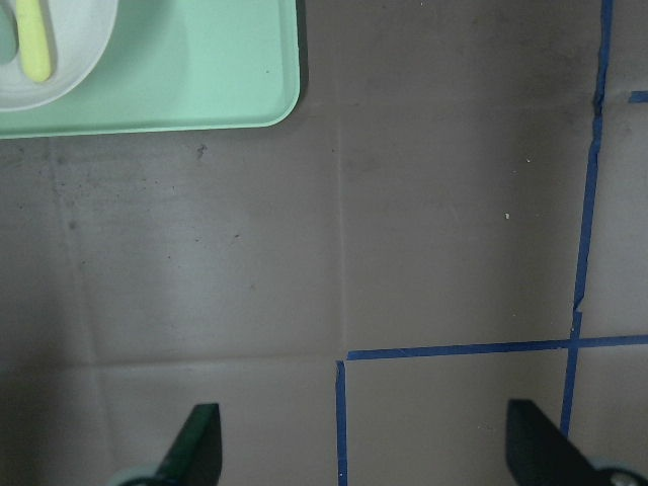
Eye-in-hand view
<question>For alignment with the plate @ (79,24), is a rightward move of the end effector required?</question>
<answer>No.</answer>
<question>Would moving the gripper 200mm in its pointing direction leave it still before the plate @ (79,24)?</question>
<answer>Yes.</answer>
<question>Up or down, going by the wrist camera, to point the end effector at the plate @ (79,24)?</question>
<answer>Up, in the image.</answer>
